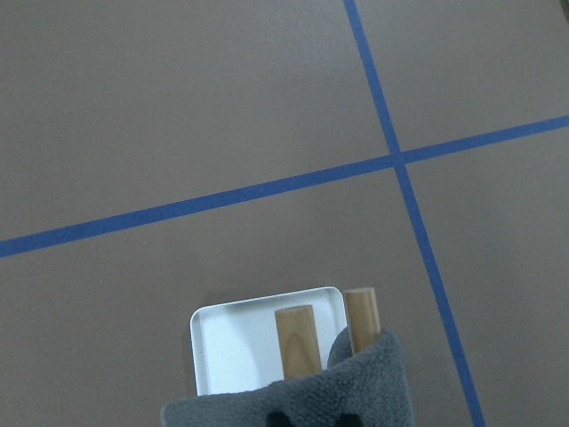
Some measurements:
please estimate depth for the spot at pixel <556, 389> 13.2 inches.
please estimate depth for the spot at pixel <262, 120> 12.2 inches.
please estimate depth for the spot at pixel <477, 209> 13.6 inches.
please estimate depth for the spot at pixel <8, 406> 9.5 inches.
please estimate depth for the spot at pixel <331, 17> 13.4 inches.
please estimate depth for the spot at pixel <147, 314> 10.6 inches.
